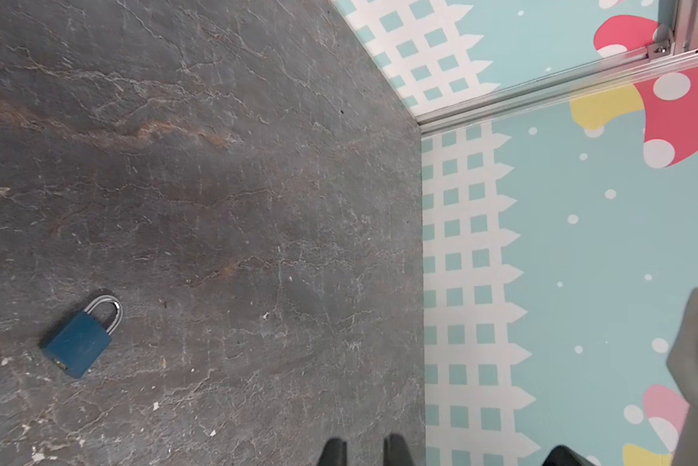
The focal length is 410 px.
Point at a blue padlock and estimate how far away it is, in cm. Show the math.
Location: (79, 342)
Opposite edges: (73, 318), (104, 349)
Apparent size = sqrt((104 - 73)**2 + (349 - 318)**2) = 44 px
Actual size ~ 2.3 cm
Depth = focal length * actual size / apparent size = 410 * 2.3 / 44 = 21.4 cm
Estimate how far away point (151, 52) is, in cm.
29.5
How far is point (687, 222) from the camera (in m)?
0.58
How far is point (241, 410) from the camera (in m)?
0.32
